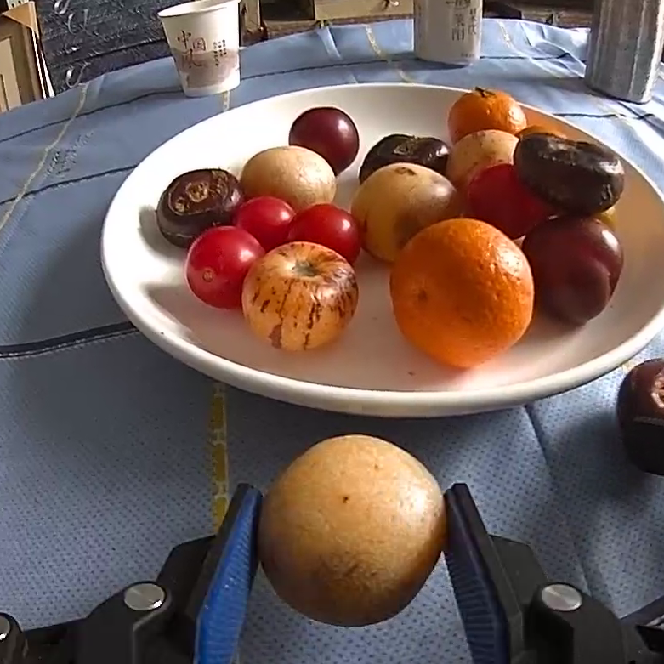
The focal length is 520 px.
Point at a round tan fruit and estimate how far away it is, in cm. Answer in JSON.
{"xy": [352, 530], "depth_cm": 10.2}
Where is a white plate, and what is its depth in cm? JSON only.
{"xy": [648, 320], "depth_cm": 15.3}
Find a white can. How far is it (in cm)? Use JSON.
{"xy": [448, 19], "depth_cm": 39.3}
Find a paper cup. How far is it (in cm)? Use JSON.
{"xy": [201, 44], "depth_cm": 36.6}
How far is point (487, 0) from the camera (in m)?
1.093
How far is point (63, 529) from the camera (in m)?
0.151
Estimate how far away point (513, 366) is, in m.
0.172
